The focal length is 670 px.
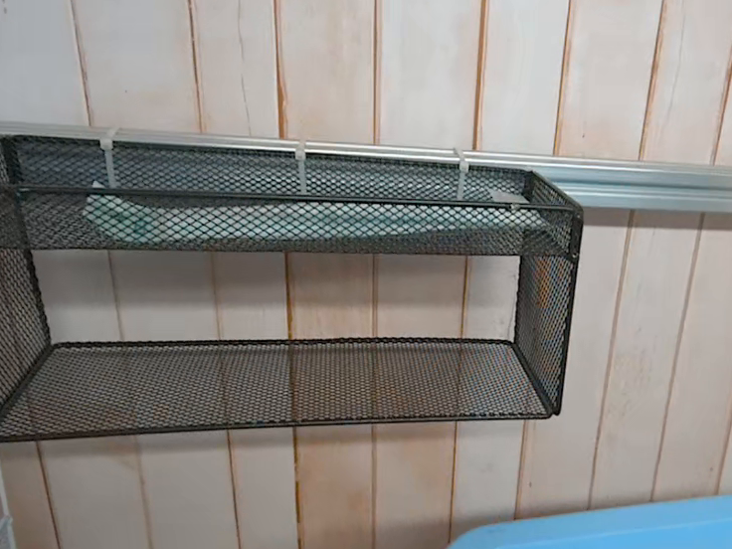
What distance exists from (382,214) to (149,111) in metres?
0.19

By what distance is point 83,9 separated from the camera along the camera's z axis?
1.585 ft

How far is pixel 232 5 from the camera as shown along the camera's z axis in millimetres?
487

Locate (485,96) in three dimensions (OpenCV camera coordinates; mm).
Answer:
(94, -123, 509)

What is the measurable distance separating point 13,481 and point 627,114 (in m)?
0.55

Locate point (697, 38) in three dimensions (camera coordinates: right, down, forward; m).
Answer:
(0.262, -0.175, 0.502)

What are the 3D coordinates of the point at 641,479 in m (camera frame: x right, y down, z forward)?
(0.280, 0.195, 0.620)

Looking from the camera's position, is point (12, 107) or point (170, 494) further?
point (170, 494)

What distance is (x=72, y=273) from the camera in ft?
1.76

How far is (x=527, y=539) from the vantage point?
361mm

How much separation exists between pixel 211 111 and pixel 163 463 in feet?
0.88

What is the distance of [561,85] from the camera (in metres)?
0.51

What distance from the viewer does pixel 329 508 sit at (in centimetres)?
60.7

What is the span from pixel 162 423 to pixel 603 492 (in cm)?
42.6

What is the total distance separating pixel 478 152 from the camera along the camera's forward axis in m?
0.49

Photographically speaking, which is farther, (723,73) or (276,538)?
(276,538)

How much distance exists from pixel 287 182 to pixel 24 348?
0.615 feet

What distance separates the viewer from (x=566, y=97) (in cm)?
51.1

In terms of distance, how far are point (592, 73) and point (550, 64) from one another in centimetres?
3.5

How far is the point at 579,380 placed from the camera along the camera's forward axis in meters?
0.59
